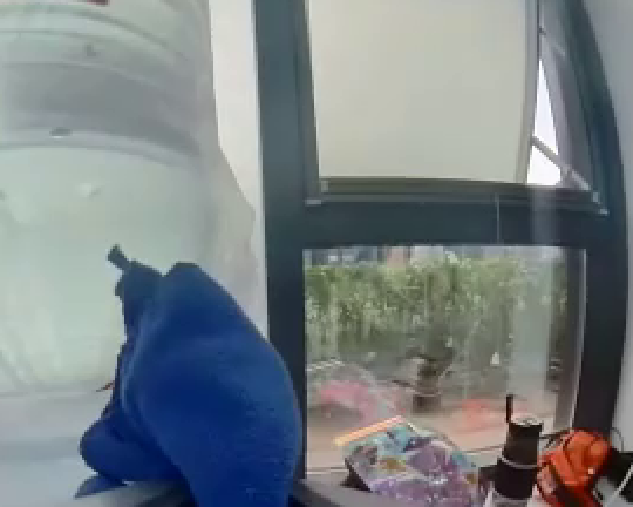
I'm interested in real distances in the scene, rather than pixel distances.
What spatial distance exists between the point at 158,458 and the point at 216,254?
0.430 feet

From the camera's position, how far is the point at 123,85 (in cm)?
14.4

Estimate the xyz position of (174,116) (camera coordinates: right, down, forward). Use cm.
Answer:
(-6.9, -7.1, 16.7)

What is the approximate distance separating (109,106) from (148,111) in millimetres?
20

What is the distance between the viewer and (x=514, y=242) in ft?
2.834

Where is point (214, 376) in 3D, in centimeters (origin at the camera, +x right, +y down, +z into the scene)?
(-2.7, 3.3, 8.8)

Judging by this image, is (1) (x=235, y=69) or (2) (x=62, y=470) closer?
(2) (x=62, y=470)

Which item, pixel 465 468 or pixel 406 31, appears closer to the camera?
pixel 465 468

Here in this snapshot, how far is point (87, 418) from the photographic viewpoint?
0.153 meters

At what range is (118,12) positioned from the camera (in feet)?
0.464

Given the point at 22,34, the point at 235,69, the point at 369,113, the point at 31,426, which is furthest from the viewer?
the point at 369,113

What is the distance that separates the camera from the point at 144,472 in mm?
82

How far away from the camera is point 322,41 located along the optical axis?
922 millimetres

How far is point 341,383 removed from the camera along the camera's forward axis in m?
0.986

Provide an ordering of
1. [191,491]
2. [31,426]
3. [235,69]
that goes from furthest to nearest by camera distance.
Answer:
[235,69] → [31,426] → [191,491]

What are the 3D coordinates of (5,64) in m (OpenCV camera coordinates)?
(-0.125, -0.086, 0.109)

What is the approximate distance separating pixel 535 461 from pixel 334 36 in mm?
1128

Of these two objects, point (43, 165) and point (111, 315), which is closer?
point (43, 165)

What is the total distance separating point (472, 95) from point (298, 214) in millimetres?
712

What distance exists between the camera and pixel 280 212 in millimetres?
726

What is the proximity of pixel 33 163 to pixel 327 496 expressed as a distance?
16.0 cm

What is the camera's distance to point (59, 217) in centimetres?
12.3

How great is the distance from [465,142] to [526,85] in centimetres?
31.8
